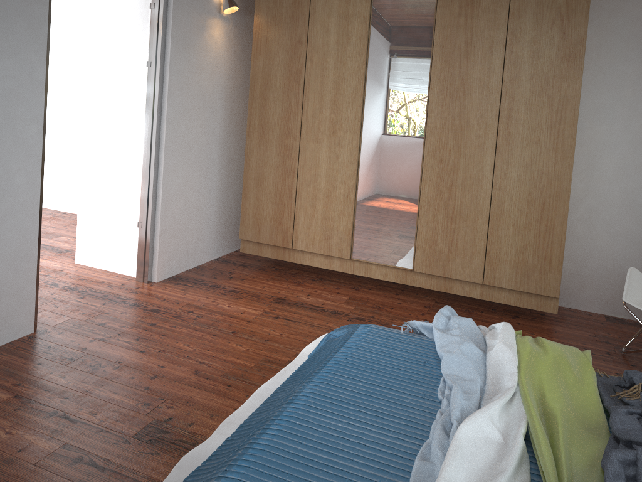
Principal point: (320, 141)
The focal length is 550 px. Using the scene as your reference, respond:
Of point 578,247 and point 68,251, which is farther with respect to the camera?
point 68,251

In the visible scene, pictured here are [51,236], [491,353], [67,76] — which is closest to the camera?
[491,353]

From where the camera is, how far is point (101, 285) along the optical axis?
138 inches

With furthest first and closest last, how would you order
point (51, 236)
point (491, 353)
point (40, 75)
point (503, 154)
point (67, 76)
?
point (67, 76) → point (51, 236) → point (503, 154) → point (40, 75) → point (491, 353)

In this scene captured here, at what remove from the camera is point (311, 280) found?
395 cm

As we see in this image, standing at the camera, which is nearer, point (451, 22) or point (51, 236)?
point (451, 22)

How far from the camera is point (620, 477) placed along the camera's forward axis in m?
1.23

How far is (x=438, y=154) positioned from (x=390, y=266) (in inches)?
32.3

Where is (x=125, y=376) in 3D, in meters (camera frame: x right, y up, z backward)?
(-0.86, -1.03, -2.41)

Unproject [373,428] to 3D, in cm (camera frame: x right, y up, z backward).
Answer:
(16, -86, -163)

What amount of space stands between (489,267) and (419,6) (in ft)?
5.60

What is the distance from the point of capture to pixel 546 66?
3239 millimetres

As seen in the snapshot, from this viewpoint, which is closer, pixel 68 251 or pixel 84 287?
pixel 84 287

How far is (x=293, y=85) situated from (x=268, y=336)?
171 cm

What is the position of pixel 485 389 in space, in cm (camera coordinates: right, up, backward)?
(57, -85, -188)

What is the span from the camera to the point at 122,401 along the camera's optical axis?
222 centimetres

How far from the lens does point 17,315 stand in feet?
8.79

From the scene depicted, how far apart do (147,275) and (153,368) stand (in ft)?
3.92

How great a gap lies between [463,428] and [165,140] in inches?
104

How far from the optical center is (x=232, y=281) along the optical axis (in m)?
3.79

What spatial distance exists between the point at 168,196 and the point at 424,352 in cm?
213

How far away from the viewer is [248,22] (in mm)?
4428

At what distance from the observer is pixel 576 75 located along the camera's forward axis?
3179 millimetres
